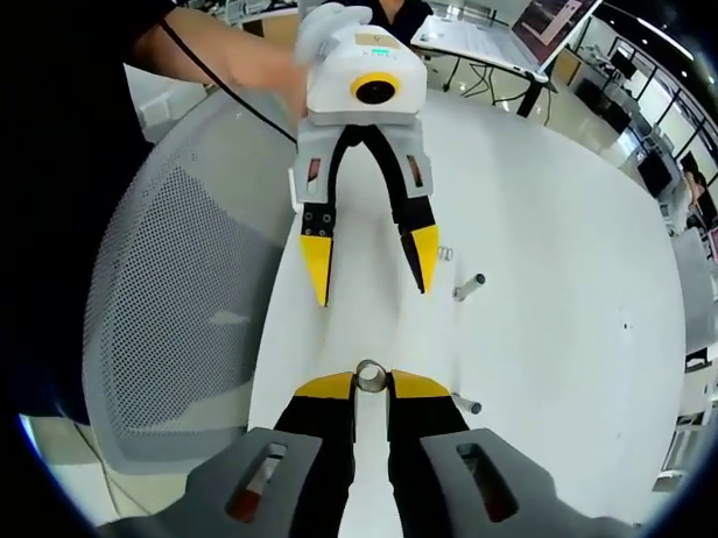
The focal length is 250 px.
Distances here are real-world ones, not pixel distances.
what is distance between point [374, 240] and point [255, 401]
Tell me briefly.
Looks like 23 centimetres.
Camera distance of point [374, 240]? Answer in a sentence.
It's roughly 29 centimetres from the lens.
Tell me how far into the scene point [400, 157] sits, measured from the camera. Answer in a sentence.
Point [400, 157] sits about 16 centimetres away.
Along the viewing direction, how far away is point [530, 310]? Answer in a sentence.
The camera is 26 centimetres from point [530, 310].
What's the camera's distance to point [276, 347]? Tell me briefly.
25 centimetres or so.
